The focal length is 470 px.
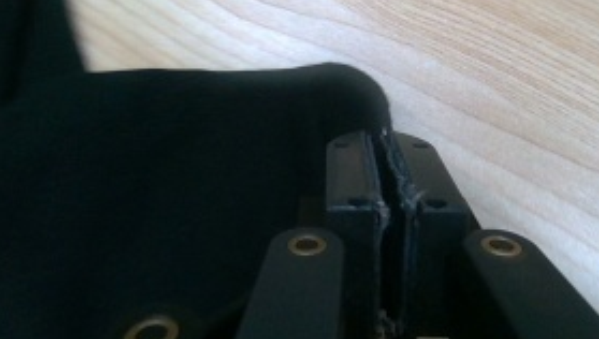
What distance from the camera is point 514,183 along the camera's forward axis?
5.09 inches

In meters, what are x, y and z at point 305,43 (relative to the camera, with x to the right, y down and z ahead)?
(0.002, -0.040, 0.149)

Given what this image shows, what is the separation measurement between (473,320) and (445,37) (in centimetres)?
10.4

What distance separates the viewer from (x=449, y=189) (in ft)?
0.255

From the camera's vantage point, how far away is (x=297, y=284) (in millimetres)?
63

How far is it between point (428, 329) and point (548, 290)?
0.026m

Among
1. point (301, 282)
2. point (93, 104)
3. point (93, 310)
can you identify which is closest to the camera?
point (301, 282)

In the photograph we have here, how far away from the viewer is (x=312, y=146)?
4.51 inches

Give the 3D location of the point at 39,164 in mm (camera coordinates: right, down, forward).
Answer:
(-62, -1, 115)

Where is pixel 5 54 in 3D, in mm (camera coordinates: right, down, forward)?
(-85, -33, 138)

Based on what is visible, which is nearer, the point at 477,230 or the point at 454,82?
the point at 477,230

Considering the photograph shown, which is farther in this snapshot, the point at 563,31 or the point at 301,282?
the point at 563,31

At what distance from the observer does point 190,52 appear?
5.98 inches

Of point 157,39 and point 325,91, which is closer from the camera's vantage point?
point 325,91

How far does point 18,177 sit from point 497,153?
125 mm

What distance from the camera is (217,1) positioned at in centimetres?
15.7

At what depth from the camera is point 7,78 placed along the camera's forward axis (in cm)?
13.8

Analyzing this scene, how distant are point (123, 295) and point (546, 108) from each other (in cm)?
12.5

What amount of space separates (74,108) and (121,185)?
1.05 inches

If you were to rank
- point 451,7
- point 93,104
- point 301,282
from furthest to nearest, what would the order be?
point 451,7 > point 93,104 > point 301,282

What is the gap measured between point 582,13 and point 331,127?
9.7 cm

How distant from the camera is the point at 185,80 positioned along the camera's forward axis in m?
0.127

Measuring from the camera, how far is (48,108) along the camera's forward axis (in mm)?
123
